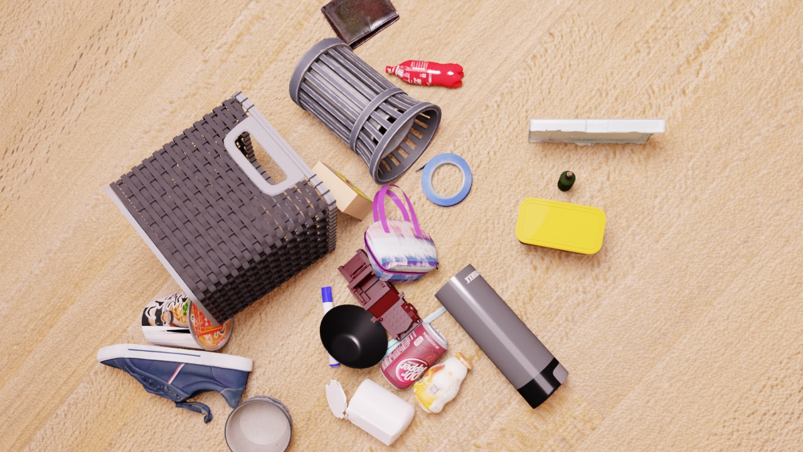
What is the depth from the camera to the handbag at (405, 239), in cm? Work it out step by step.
Opposite edges: (376, 193), (423, 276)
Real span parallel to the image plane: about 16.5 cm
Apparent span = sqrt((423 - 376)^2 + (276 - 193)^2) = 95 px
Focal length: about 580 px
Distance = focal length * real span / apparent span = 580 * 16.5 / 95 = 100.7 cm
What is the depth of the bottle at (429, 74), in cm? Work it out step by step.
Opposite edges: (385, 70), (463, 76)
Real span parallel to the image plane: about 14.1 cm
Apparent span = sqrt((463 - 385)^2 + (76 - 70)^2) = 78 px
Distance = focal length * real span / apparent span = 580 * 14.1 / 78 = 104.8 cm
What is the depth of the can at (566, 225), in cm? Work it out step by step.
Opposite edges: (517, 218), (604, 233)
Real span parallel to the image plane: about 14.4 cm
Apparent span = sqrt((604 - 517)^2 + (233 - 218)^2) = 88 px
Distance = focal length * real span / apparent span = 580 * 14.4 / 88 = 94.9 cm
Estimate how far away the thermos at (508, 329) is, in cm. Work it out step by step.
Opposite edges: (451, 278), (553, 392)
Real span parallel to the image plane: about 25.3 cm
Apparent span = sqrt((553 - 451)^2 + (392 - 278)^2) = 153 px
Distance = focal length * real span / apparent span = 580 * 25.3 / 153 = 95.9 cm
